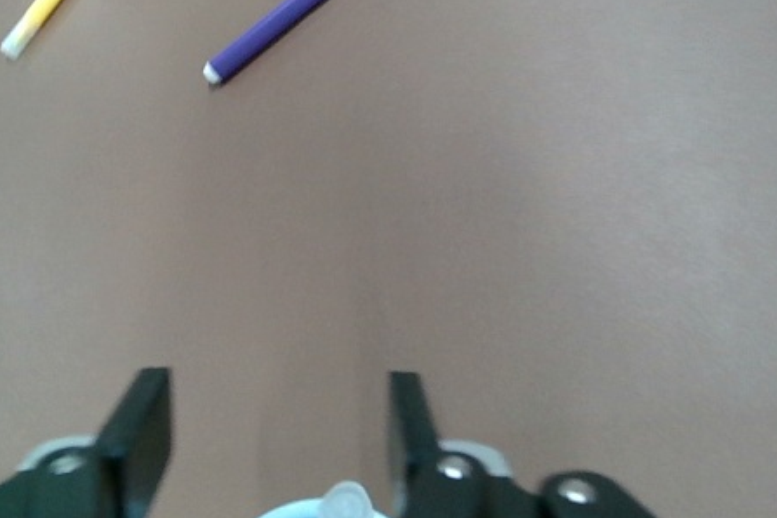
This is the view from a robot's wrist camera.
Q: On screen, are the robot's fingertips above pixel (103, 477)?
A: Yes
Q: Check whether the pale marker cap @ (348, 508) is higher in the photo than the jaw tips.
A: No
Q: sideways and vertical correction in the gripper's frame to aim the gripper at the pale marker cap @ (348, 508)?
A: Right by 18mm, down by 50mm
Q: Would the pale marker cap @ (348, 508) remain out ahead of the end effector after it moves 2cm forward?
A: Yes
